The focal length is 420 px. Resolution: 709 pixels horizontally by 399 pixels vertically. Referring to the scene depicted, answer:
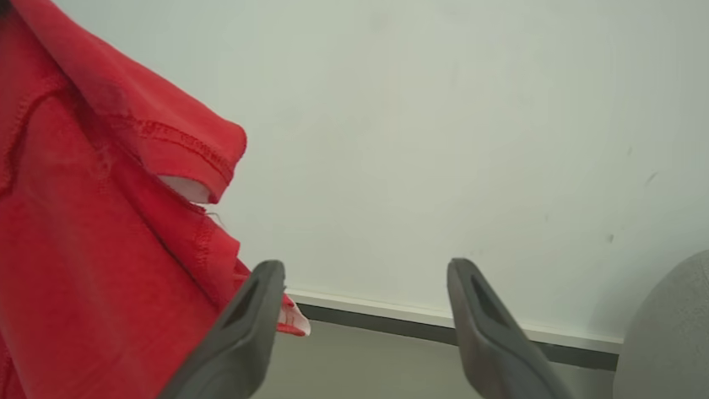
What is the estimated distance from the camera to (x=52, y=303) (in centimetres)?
16.1

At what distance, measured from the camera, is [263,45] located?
671mm

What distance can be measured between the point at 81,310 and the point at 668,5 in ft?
2.01

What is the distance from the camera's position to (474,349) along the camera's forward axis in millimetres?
81

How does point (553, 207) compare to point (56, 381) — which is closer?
point (56, 381)

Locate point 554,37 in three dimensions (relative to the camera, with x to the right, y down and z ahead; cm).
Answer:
(24.8, -20.0, 51.8)

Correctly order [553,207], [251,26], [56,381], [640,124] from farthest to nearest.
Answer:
1. [251,26]
2. [553,207]
3. [640,124]
4. [56,381]

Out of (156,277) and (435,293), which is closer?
(156,277)

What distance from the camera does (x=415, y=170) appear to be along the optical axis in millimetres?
649

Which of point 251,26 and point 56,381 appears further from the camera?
point 251,26

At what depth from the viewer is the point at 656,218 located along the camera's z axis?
538mm

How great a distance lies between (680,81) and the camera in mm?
479

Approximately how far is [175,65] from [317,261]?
416 mm

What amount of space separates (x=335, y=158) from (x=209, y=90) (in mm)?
245

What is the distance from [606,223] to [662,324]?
0.683 feet

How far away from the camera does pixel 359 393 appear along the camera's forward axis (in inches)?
26.24

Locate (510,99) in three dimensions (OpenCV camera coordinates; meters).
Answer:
(0.210, -0.135, 0.562)

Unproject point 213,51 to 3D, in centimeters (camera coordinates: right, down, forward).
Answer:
(-22.5, -23.4, 70.8)

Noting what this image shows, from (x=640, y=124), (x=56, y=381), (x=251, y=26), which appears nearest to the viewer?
(x=56, y=381)

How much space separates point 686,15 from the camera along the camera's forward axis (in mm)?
458

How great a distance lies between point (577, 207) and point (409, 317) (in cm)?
35.1

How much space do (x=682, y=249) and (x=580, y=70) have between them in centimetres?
29.1

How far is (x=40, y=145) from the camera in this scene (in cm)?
17.0
